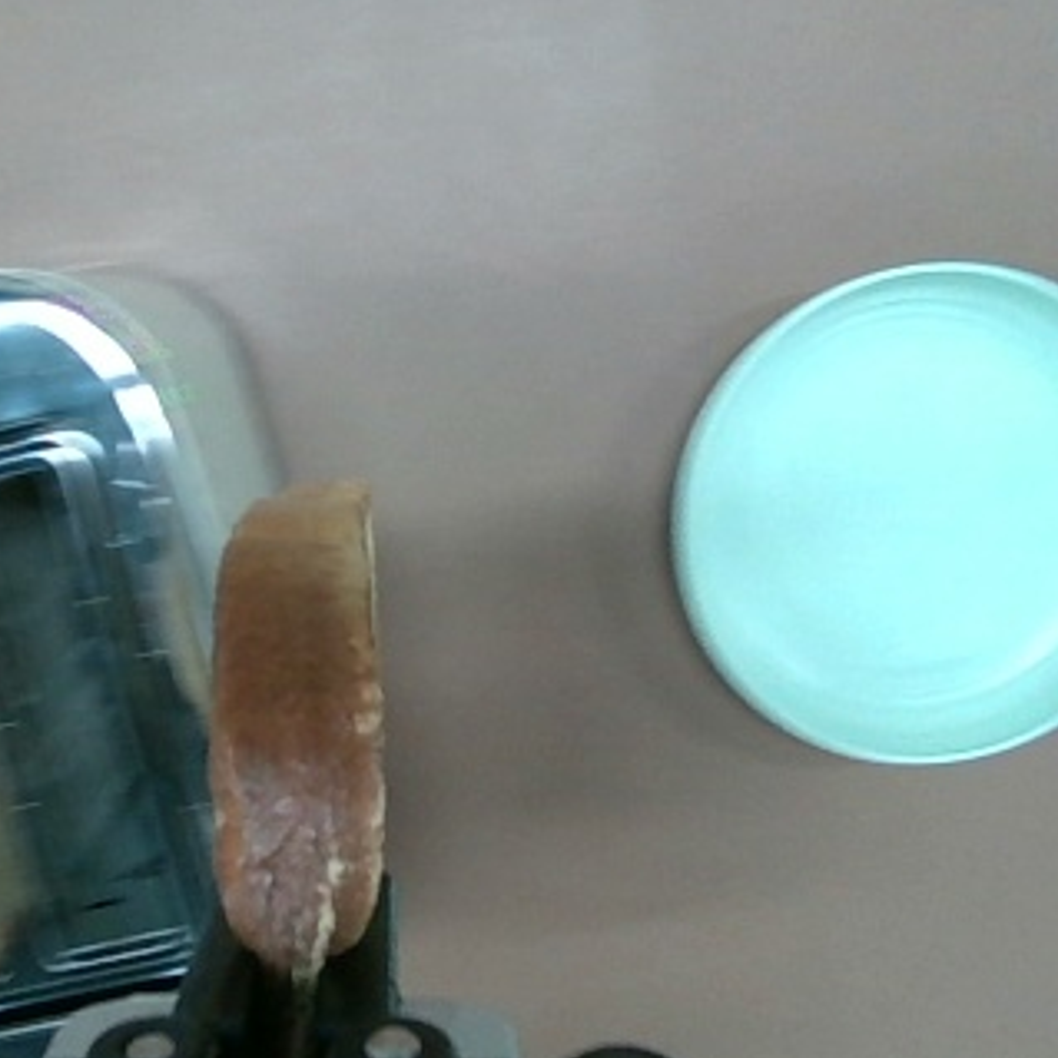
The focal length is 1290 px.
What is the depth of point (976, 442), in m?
0.51
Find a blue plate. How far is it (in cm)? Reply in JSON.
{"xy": [936, 492], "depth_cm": 51.7}
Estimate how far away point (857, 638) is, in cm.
52.5
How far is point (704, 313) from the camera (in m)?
0.51
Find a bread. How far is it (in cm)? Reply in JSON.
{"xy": [300, 708], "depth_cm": 14.1}
